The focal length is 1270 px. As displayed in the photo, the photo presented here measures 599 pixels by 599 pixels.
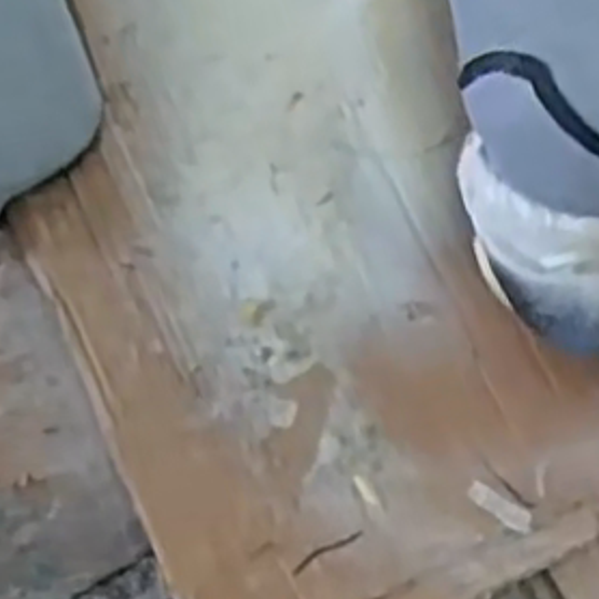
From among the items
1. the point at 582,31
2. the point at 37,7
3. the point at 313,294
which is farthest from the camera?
the point at 37,7

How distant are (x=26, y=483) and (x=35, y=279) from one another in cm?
13.0

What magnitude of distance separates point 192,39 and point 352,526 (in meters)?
0.338

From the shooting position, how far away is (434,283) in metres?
0.736

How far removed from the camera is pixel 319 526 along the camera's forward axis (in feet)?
2.220

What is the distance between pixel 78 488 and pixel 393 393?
18.6 centimetres

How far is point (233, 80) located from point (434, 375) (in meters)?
0.235

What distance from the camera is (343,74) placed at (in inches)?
31.52

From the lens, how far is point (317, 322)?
2.403 ft

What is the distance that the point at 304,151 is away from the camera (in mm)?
781

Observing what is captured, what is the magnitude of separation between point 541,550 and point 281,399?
0.549 ft

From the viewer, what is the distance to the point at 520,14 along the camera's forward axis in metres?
0.657

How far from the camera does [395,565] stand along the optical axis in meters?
0.671

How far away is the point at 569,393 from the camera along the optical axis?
0.692 metres

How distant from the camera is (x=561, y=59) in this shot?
619 mm

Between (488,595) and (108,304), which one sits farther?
(108,304)

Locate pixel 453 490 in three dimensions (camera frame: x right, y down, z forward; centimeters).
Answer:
(8.4, 10.4, 68.0)

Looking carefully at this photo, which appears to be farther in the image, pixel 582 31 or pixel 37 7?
pixel 37 7

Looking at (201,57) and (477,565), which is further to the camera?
(201,57)

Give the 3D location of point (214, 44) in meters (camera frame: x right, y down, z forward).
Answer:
(-0.053, -0.159, 0.827)

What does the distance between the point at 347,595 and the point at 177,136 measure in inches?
12.10

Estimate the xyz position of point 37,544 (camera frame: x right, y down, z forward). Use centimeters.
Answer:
(-14.6, 13.6, 69.7)

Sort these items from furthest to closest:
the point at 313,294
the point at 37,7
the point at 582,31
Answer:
the point at 37,7 → the point at 313,294 → the point at 582,31
